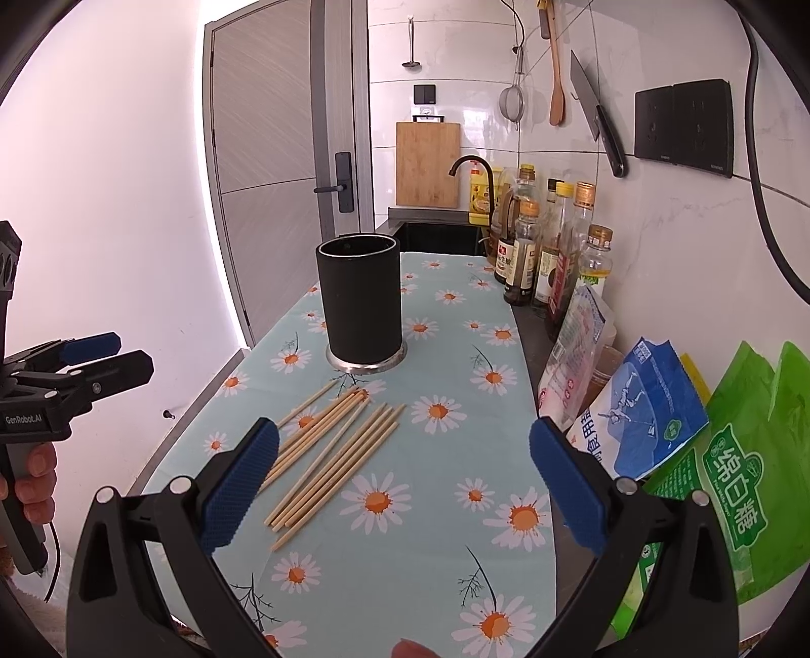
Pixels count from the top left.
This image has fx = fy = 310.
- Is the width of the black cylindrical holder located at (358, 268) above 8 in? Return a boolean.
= False
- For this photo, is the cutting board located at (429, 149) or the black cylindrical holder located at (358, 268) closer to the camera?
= black cylindrical holder
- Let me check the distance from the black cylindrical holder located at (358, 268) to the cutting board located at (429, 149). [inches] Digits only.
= 38.8
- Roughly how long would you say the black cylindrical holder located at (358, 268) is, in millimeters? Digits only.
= 194
